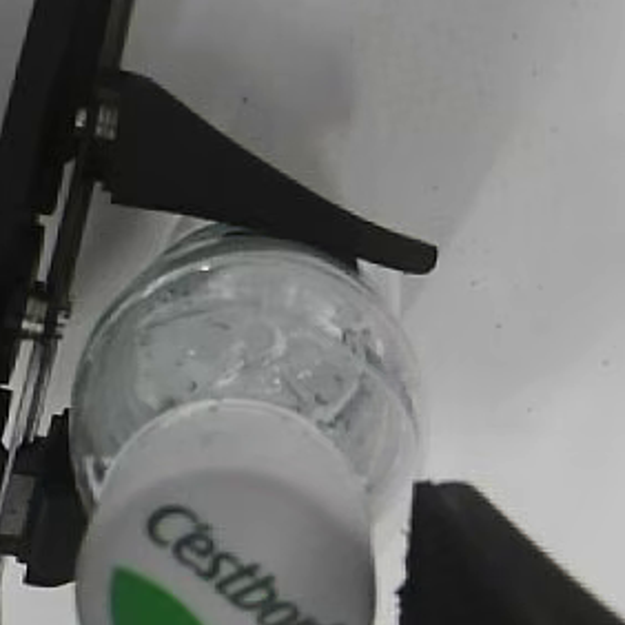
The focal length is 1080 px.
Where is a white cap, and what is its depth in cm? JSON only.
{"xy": [224, 575], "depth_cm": 12.0}
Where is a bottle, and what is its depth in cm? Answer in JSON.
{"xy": [244, 424], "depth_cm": 12.7}
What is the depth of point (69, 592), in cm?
32.1
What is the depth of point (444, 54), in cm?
28.8
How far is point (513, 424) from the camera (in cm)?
30.1
